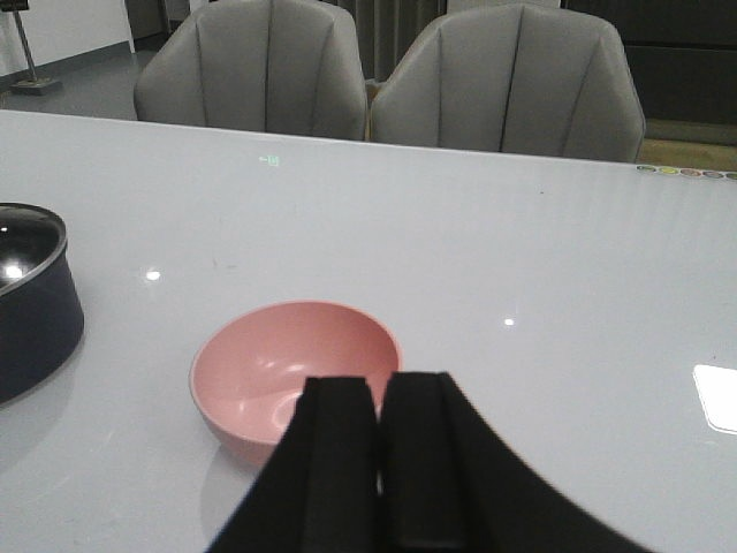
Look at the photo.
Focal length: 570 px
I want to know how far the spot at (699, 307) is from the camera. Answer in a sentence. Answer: Along the camera's viewing axis, the spot at (699, 307) is 52.1cm out.
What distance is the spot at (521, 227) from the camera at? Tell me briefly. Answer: The spot at (521, 227) lies at roughly 65.0cm from the camera.
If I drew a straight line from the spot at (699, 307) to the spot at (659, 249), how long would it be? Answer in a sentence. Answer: The Euclidean distance from the spot at (699, 307) to the spot at (659, 249) measures 10.3cm.
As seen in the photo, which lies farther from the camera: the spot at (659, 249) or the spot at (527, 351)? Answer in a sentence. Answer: In this photo, of the spot at (659, 249) and the spot at (527, 351), the more distant one is the spot at (659, 249).
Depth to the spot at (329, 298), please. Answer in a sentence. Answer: From the look of it, the spot at (329, 298) is 53.0cm from the camera.
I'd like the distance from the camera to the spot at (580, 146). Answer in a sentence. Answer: The distance from the camera to the spot at (580, 146) comes out to 100.8cm.
